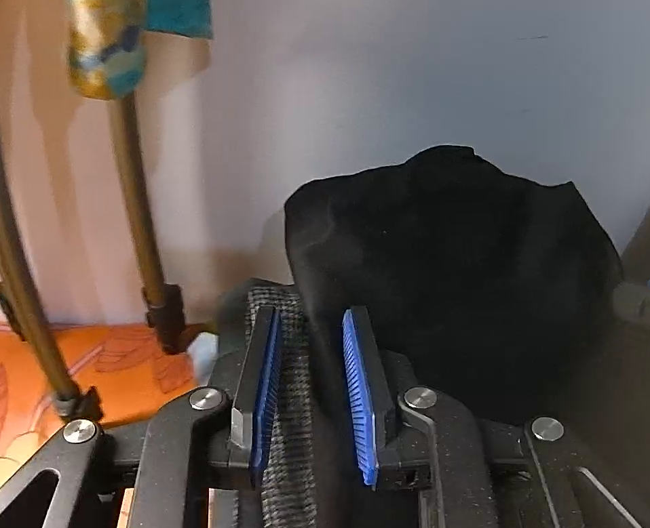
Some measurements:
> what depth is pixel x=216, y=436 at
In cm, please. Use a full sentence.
Pixel x=216, y=436 is at a depth of 7.7 centimetres.
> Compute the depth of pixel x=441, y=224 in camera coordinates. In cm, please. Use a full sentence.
Pixel x=441, y=224 is at a depth of 16.9 centimetres.
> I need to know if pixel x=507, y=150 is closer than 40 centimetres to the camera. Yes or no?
yes
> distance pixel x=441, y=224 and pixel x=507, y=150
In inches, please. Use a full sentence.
A straight line from pixel x=441, y=224 to pixel x=507, y=150 would be 6.3 inches long.
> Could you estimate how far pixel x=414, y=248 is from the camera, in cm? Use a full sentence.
From where the picture was taken, pixel x=414, y=248 is about 15.9 centimetres away.
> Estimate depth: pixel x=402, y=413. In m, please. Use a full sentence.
From the lens, pixel x=402, y=413 is about 0.081 metres away.
